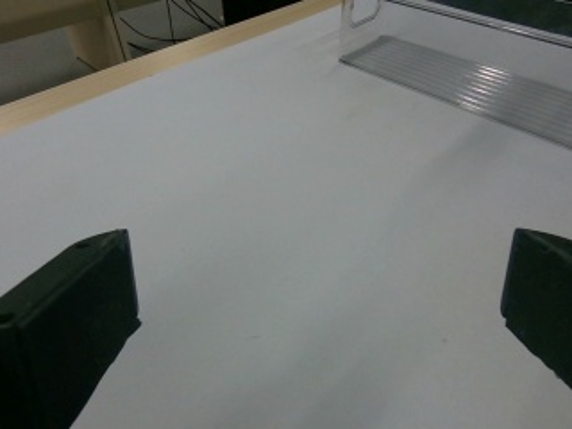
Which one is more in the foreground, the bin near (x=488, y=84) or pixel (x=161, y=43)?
bin near (x=488, y=84)
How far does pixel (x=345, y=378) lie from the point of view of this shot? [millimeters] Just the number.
181
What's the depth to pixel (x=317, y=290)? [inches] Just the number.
8.5
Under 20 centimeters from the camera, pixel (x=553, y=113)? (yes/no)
no
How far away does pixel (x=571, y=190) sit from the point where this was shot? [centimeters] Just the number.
27.3
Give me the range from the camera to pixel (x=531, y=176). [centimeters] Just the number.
28.4
